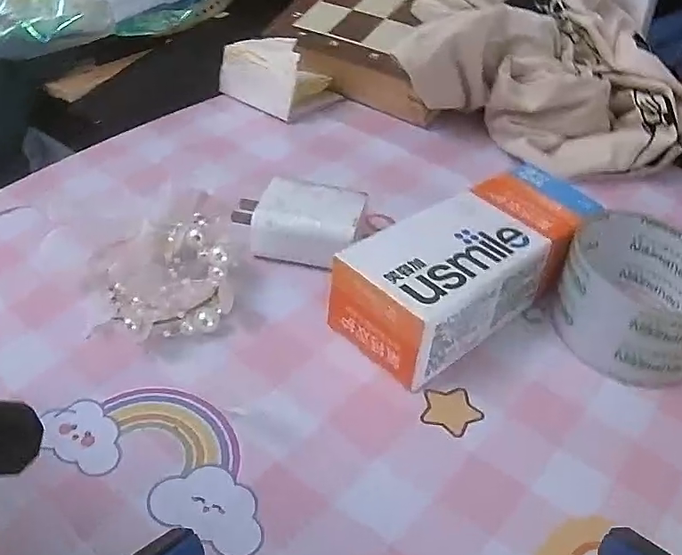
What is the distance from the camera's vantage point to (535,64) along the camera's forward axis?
42.7cm

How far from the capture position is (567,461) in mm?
249

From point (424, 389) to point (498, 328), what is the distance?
5.5 centimetres

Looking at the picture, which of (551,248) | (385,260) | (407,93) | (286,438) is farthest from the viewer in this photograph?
(407,93)

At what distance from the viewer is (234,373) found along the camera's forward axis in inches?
10.80

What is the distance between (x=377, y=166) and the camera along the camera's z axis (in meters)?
0.419

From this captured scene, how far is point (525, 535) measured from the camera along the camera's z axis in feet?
0.725

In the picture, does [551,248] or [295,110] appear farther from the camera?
[295,110]

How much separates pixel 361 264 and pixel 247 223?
90 mm

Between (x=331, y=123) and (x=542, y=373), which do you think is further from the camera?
(x=331, y=123)

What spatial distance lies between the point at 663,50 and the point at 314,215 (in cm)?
40.2

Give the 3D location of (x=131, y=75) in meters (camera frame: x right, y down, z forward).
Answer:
(-0.160, -0.157, 0.478)

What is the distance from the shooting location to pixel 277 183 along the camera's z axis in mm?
341

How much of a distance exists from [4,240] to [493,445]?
0.277 meters

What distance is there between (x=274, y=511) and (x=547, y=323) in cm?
16.5

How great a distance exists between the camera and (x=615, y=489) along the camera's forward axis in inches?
9.40

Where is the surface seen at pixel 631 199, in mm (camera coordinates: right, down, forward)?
(196, -58, 424)

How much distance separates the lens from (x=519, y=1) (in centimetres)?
42.3

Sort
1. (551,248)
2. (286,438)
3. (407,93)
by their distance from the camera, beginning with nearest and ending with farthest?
(286,438)
(551,248)
(407,93)

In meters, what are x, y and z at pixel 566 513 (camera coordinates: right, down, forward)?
(0.085, 0.087, 0.229)

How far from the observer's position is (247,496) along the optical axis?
22.8 cm

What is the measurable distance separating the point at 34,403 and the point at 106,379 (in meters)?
0.033
